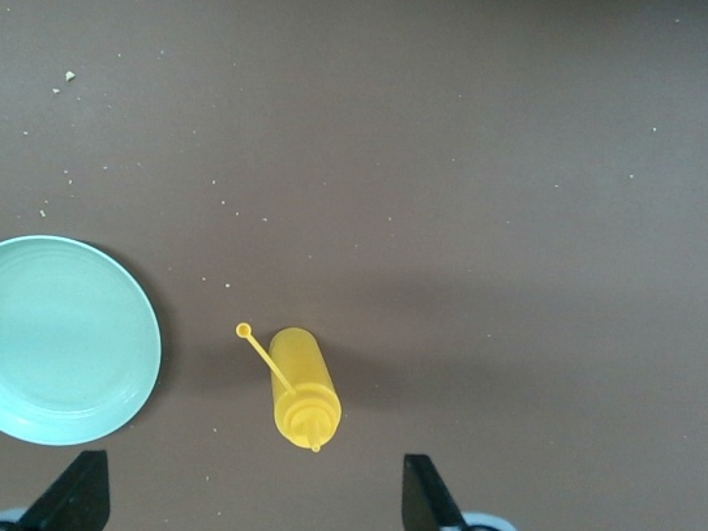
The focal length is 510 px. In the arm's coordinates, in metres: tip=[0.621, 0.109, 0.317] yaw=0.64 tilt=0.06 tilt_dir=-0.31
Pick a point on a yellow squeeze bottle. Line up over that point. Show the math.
Yellow squeeze bottle: at (307, 403)
Where the gripper would land: (267, 289)
Offset right in the picture ≈ 0.027 m
Offset up in the picture ≈ -0.053 m
Picture right, in the arm's axes = (cos(yaw), sin(yaw)) = (cos(0.64), sin(0.64)) = (0.802, 0.597)
Picture up, in the arm's axes = (-sin(yaw), cos(yaw)) = (-0.597, 0.802)
Move = offset right × picture right + offset up × picture up = 0.027 × (0.802, 0.597) + (-0.053) × (-0.597, 0.802) = (0.053, -0.026) m
Goal = tip + move = (0.621, 0.109) + (0.053, -0.026) = (0.674, 0.083) m
Distance to move = √(0.053² + (-0.026)²) = 0.059 m
Lined up before the move (within 0.02 m)? 0.059 ≥ 0.02, so no
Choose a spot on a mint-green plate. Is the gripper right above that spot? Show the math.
Mint-green plate: at (48, 332)
Where the gripper would land: (267, 289)
Offset right in the picture ≈ -0.206 m
Offset up in the picture ≈ -0.035 m
Picture right, in the arm's axes = (cos(yaw), sin(yaw)) = (cos(0.64), sin(0.64)) = (0.802, 0.597)
Picture up, in the arm's axes = (-sin(yaw), cos(yaw)) = (-0.597, 0.802)
Move = offset right × picture right + offset up × picture up = -0.206 × (0.802, 0.597) + (-0.035) × (-0.597, 0.802) = (-0.144, -0.151) m
Goal = tip + move = (0.621, 0.109) + (-0.144, -0.151) = (0.477, -0.042) m
Distance to move = √((-0.144)² + (-0.151)²) = 0.209 m
Lined up (within 0.02 m)? 0.209 ≥ 0.02, so no
